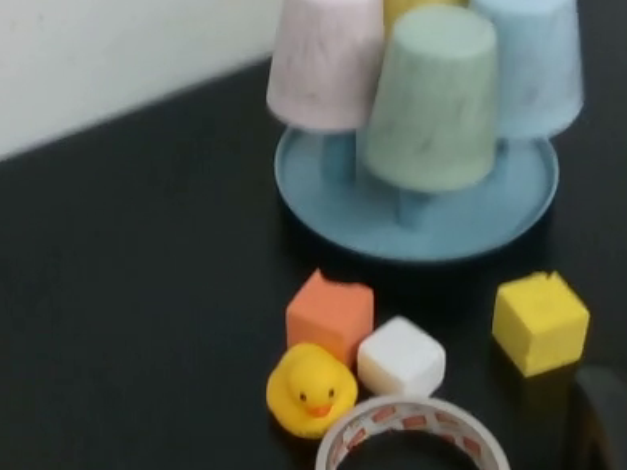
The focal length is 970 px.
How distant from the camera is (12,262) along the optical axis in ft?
2.035

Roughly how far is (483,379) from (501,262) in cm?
9.9

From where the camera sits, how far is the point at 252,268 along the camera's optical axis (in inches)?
24.17

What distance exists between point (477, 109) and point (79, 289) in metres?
0.264

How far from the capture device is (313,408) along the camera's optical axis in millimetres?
494

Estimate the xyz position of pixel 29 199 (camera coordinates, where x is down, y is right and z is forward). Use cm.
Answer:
(-2.4, -19.7, 67.0)

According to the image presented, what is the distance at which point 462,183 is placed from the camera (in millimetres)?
589

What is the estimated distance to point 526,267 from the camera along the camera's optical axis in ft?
2.014

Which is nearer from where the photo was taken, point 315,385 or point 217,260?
point 315,385

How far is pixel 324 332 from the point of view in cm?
52.5

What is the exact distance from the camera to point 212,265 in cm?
61.7

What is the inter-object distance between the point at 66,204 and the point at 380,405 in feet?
0.921

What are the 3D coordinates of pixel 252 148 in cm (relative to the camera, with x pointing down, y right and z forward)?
(-6.4, -4.5, 71.6)

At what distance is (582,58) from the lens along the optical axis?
80.5cm

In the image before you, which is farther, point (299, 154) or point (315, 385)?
point (299, 154)

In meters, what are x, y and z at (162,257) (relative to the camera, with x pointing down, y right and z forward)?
(0.014, -0.097, 0.622)

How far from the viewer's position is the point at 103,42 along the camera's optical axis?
72.5cm

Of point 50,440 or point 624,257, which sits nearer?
point 50,440

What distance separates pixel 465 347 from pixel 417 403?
0.069 m

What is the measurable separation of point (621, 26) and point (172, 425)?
0.547 metres

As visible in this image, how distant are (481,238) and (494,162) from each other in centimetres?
6.5
